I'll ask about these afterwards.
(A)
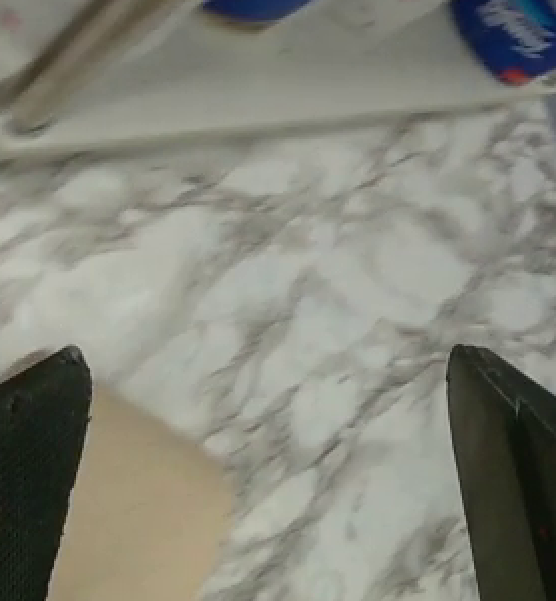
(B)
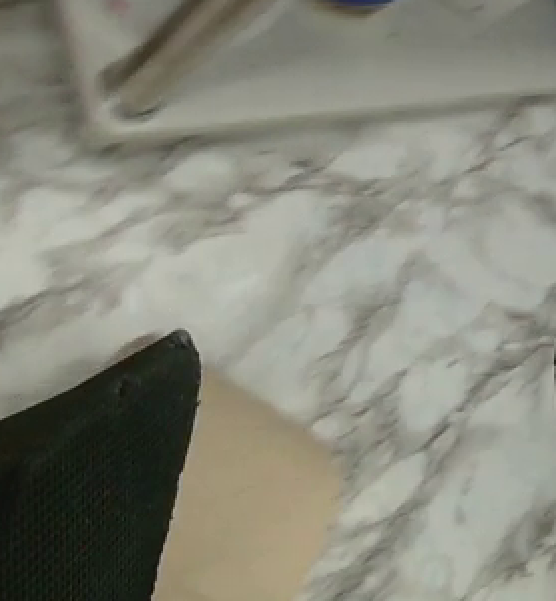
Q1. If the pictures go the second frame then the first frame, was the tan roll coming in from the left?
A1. No.

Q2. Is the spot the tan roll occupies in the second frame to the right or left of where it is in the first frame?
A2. Right.

